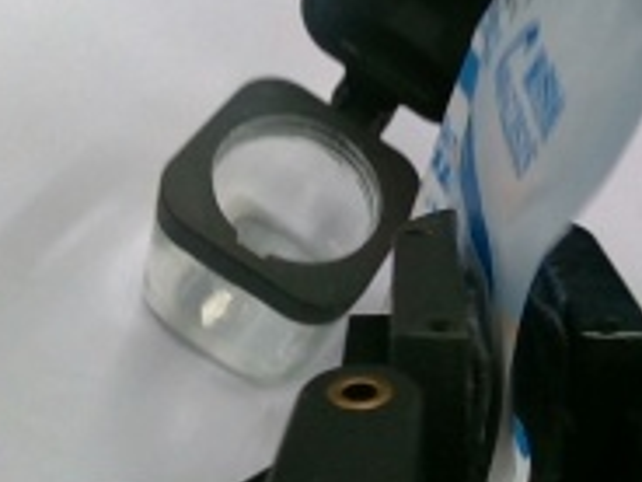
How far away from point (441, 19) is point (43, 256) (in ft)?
0.57

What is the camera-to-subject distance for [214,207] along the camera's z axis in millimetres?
238

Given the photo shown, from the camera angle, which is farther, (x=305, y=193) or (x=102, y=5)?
(x=102, y=5)

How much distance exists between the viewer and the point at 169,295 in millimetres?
274

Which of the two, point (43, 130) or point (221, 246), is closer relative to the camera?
point (221, 246)

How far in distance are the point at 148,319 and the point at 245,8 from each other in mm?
182

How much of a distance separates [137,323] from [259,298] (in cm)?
7.9

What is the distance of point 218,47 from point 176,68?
2.6 cm

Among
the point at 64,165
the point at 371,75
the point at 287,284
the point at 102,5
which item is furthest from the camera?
the point at 102,5

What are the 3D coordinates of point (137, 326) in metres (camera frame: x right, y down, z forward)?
(-0.069, 0.033, 0.297)

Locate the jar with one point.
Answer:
(273, 218)

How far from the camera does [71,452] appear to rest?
0.878ft

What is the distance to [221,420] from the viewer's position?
286 mm

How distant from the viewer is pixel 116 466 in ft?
0.88

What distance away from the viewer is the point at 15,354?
280 millimetres

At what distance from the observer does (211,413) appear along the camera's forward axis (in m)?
0.29

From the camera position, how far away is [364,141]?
0.27 meters

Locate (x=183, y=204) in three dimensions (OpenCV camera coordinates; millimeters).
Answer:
(-41, -11, 236)
